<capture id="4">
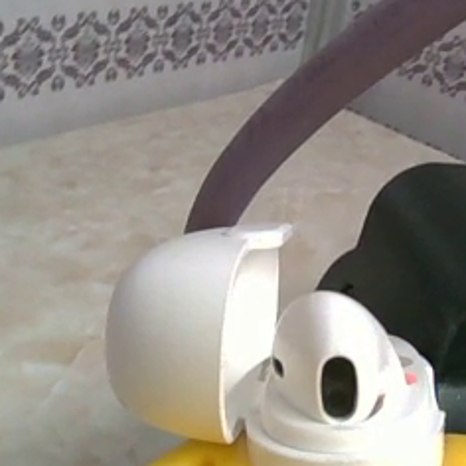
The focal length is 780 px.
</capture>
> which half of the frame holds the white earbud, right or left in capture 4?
right
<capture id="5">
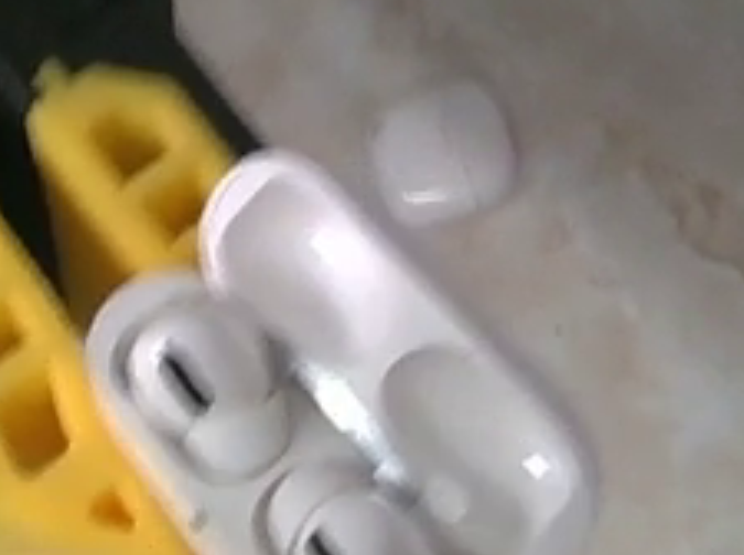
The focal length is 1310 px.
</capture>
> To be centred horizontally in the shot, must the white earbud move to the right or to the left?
right
